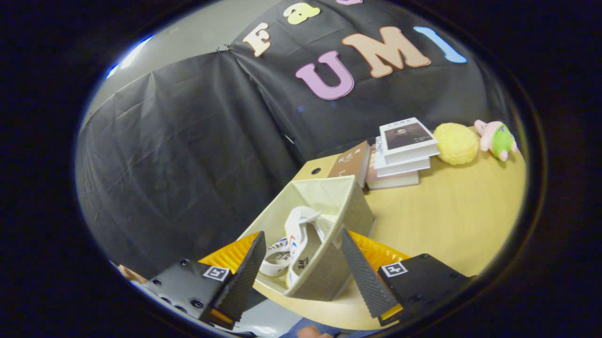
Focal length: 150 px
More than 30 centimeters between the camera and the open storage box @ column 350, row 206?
no
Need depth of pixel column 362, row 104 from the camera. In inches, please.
approx. 30.6 inches
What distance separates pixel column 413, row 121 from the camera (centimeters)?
approx. 48.1 centimeters
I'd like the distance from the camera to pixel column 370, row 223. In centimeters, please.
approx. 33.0 centimeters
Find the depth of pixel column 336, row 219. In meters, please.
approx. 0.212 meters
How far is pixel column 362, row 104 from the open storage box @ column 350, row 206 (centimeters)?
approx. 80.0 centimeters
